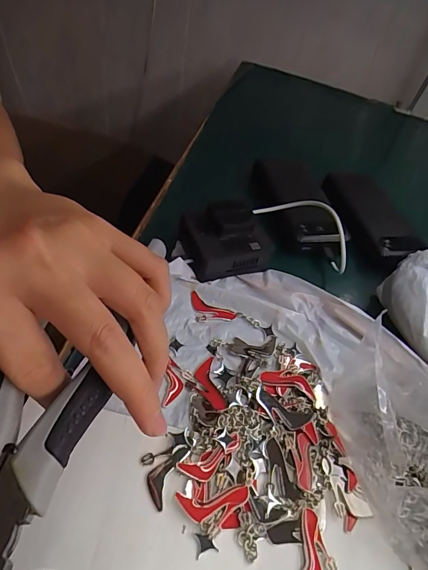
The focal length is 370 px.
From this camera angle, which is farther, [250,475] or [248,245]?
[248,245]

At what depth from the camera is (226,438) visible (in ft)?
0.849

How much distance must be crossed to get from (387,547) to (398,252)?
0.916ft

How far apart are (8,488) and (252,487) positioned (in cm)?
16.4

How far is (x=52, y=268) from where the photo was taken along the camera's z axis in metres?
0.144

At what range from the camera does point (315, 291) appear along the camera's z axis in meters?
0.364

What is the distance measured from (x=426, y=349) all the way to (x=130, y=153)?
77.2 centimetres

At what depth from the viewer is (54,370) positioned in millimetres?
153

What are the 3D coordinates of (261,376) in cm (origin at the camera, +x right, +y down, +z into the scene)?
(3.8, 7.3, 29.9)

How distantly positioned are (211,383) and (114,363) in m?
0.159

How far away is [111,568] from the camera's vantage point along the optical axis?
8.47 inches

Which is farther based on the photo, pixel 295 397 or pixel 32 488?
pixel 295 397

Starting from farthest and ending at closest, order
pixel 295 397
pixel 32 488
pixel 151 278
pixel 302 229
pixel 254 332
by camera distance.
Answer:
pixel 302 229 > pixel 254 332 > pixel 295 397 > pixel 151 278 > pixel 32 488

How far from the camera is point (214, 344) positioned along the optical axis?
0.318m

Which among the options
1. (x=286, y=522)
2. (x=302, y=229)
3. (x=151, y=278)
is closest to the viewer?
(x=151, y=278)

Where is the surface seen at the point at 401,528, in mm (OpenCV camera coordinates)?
(124, 161, 247)

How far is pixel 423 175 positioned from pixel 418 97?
19.1cm

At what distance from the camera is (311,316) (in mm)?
350

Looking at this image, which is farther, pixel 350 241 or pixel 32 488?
pixel 350 241

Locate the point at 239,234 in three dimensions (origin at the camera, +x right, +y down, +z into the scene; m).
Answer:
(0.025, -0.050, 0.369)

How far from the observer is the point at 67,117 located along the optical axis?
989 mm

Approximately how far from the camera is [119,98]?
37.00 inches

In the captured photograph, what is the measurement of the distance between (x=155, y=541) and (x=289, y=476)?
9.6 cm
